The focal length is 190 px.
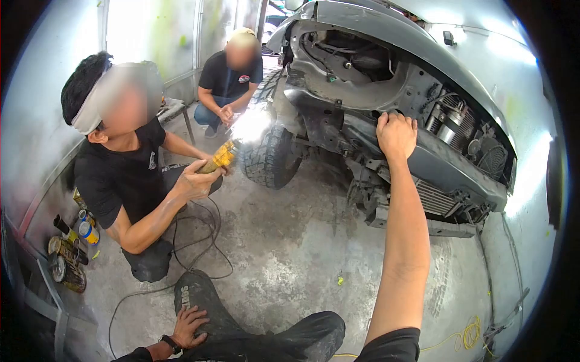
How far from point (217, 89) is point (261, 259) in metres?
1.230

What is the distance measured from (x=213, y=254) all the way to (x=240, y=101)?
935mm

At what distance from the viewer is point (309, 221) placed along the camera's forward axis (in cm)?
109.5

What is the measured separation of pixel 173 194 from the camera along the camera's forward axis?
16.94 inches

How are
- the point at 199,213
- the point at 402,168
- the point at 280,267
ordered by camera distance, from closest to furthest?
the point at 402,168, the point at 280,267, the point at 199,213

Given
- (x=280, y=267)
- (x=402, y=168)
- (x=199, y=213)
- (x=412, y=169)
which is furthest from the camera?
(x=199, y=213)

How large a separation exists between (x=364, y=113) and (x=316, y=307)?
0.838 m

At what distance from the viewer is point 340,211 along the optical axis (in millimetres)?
1159

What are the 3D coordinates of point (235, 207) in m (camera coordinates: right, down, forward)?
(-0.249, 0.148, 1.088)

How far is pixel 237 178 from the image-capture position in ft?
4.032

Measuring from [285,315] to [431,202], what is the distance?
74.8 centimetres

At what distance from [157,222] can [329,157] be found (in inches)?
36.31

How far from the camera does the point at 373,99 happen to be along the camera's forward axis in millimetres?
488

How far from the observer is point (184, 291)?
1.579 feet

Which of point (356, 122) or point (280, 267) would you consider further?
point (280, 267)

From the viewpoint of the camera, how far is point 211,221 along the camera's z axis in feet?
3.198

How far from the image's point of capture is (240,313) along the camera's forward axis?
2.169ft

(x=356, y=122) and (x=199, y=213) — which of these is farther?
(x=199, y=213)

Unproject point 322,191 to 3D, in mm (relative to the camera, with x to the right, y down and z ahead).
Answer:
(322, 60, 1263)

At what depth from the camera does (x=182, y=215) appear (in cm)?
96.1

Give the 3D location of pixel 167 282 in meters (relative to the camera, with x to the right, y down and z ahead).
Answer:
(-0.534, 0.490, 0.695)

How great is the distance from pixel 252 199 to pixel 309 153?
0.452 m
